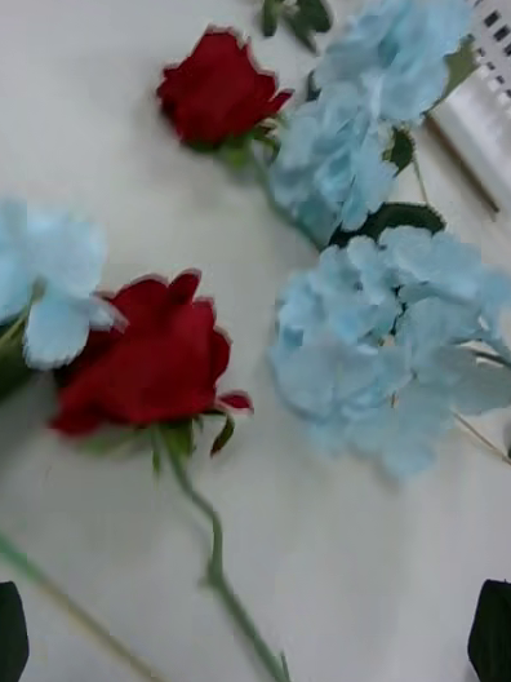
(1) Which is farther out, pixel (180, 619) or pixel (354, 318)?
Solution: Pixel (354, 318).
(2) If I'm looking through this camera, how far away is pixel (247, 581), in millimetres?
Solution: About 258 millimetres.
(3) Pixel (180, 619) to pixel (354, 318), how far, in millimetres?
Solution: About 185 millimetres.
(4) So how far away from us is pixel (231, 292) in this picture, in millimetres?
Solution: About 327 millimetres.
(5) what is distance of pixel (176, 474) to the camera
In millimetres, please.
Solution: About 257 millimetres.
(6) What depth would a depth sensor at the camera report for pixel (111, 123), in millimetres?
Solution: About 321 millimetres.
